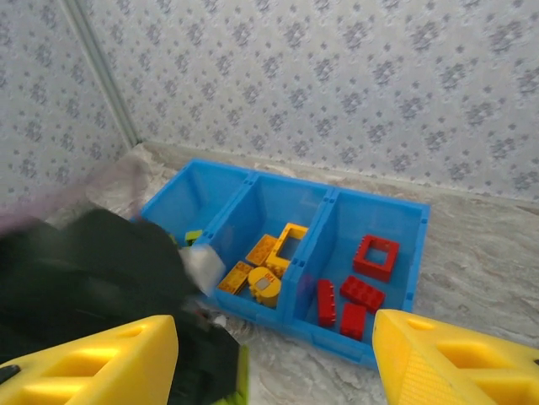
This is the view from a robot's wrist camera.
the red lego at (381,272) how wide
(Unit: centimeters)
approximately 6.0 cm
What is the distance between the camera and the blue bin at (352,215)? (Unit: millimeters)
approximately 570 mm
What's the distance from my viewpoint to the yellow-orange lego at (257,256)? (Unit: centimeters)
approximately 58.0 cm
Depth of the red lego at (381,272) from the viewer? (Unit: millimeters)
approximately 528 mm
